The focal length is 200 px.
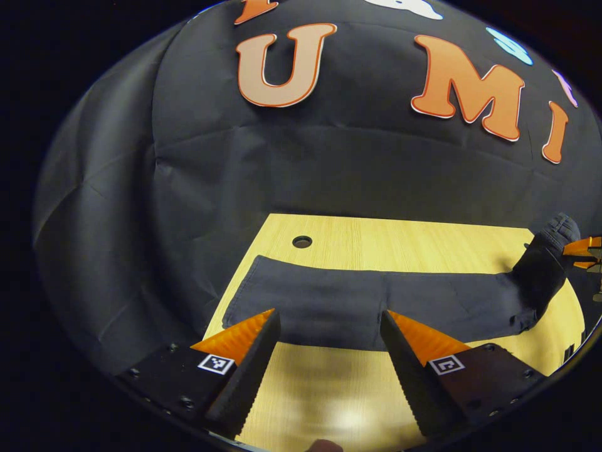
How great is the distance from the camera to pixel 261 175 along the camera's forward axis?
603 millimetres

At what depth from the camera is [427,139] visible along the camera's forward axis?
395mm

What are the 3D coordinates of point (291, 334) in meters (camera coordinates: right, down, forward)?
(-0.024, 0.228, 0.325)

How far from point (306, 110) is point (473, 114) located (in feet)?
1.424

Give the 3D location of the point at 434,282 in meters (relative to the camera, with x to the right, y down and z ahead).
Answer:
(0.305, 0.152, 0.374)

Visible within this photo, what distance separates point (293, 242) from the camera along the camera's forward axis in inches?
22.33

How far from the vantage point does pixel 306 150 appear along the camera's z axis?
0.516 m

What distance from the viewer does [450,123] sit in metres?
0.336

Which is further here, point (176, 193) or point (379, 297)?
point (176, 193)

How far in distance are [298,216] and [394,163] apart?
365 mm

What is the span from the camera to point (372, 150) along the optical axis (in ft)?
1.534

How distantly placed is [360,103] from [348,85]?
0.064 meters

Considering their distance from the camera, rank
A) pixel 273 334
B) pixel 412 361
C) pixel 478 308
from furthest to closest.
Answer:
pixel 478 308, pixel 273 334, pixel 412 361

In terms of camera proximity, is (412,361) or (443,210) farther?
(443,210)

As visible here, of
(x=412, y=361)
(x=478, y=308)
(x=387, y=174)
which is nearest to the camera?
(x=412, y=361)

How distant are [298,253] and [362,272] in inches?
6.97

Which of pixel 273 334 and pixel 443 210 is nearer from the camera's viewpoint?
pixel 273 334

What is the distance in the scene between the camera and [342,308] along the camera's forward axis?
0.361 metres

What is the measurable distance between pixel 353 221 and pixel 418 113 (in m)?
0.419

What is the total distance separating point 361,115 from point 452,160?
0.948 ft

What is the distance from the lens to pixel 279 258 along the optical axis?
0.514 m

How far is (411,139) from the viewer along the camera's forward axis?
41.2 cm

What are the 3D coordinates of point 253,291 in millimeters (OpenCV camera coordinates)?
(-111, 164, 419)
